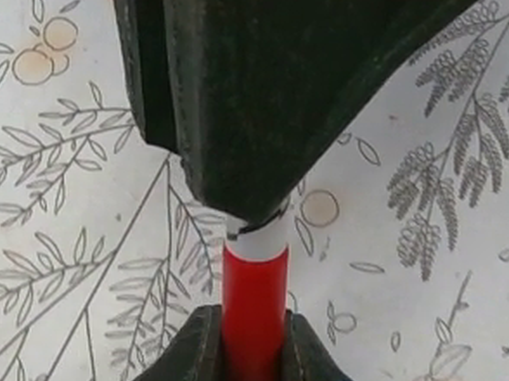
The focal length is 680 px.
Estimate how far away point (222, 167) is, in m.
0.08
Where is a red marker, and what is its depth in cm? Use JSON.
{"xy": [257, 250], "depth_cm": 10.9}
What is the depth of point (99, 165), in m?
0.16
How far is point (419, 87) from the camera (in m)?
0.17
